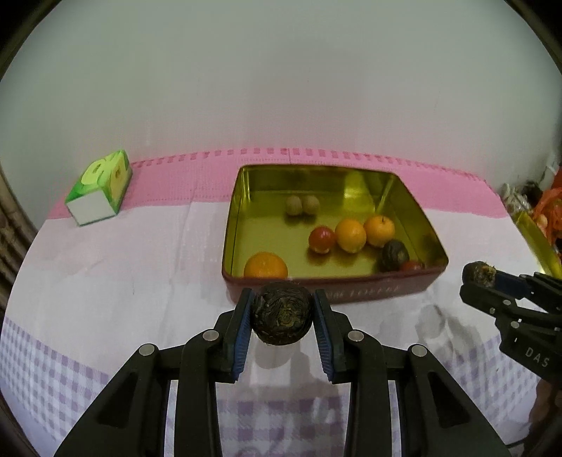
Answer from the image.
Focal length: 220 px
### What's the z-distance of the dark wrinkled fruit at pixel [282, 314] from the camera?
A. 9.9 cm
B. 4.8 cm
A

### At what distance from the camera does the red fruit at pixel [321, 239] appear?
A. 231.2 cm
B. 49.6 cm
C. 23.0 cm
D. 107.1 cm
C

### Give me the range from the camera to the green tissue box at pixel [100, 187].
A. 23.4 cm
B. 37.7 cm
A

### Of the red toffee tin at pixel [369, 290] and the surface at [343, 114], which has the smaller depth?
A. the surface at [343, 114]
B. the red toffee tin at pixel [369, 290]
B

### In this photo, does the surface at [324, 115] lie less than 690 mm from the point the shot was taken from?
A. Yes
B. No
A

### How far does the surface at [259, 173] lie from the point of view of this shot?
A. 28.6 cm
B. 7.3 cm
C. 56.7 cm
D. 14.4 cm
A

